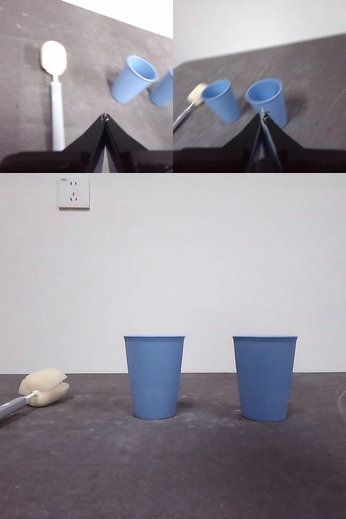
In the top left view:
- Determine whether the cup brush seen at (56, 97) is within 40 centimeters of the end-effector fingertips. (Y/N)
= Y
